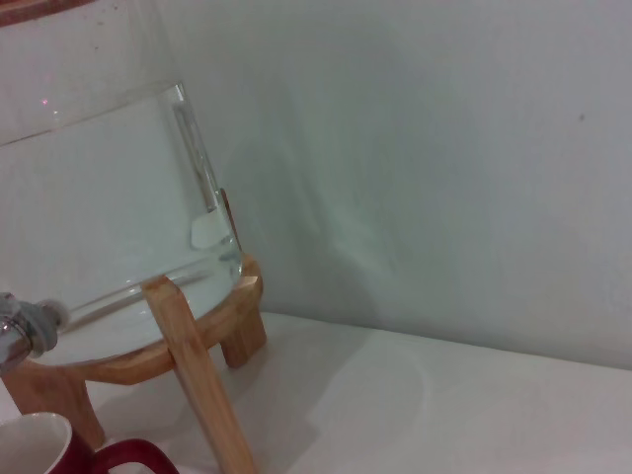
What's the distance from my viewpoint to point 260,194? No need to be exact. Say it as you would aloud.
Fifty centimetres.
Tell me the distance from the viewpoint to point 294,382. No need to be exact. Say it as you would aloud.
Forty-five centimetres.
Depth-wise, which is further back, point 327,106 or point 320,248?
Point 320,248.
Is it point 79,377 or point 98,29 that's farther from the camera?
Point 79,377.
